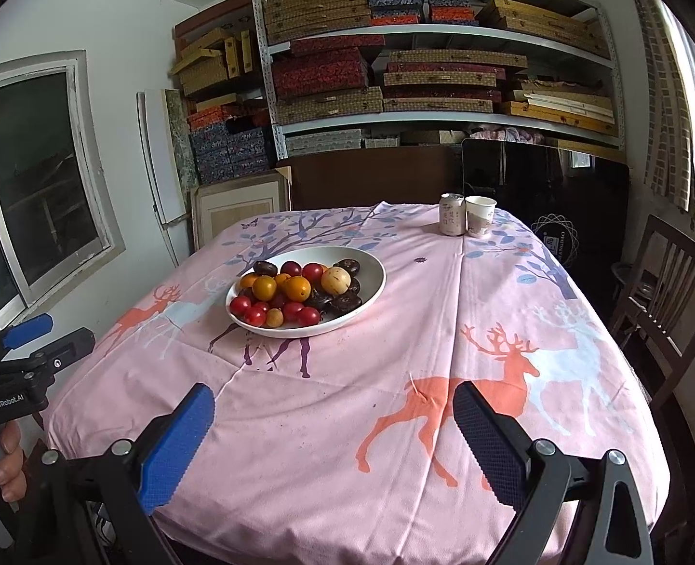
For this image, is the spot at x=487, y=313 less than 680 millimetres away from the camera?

Yes

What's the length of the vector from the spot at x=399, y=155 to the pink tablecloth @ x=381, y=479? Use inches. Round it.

roughly 55 inches

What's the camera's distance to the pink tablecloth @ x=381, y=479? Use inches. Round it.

I'd estimate 8 inches.

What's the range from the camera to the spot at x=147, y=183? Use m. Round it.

It's about 1.31 metres away.

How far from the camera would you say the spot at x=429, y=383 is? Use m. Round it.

It's 0.30 metres away.

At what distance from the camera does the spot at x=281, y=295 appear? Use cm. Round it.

It's roughly 44 centimetres from the lens.

